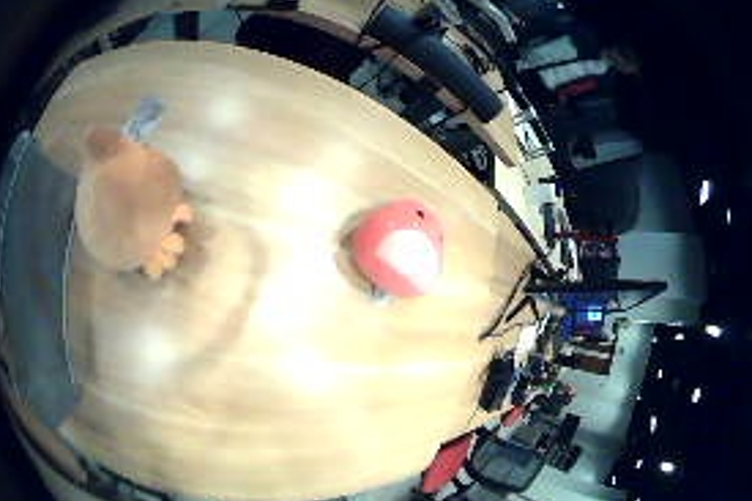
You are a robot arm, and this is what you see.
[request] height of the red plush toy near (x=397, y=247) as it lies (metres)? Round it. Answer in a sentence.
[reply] In this pose, the height of the red plush toy near (x=397, y=247) is 0.09 metres.
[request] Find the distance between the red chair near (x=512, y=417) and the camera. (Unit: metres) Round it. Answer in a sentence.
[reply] In this image, the depth of the red chair near (x=512, y=417) is roughly 1.33 metres.
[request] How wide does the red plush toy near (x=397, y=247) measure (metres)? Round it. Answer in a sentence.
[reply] A gripper closing on the red plush toy near (x=397, y=247) needs an opening of about 0.10 metres.
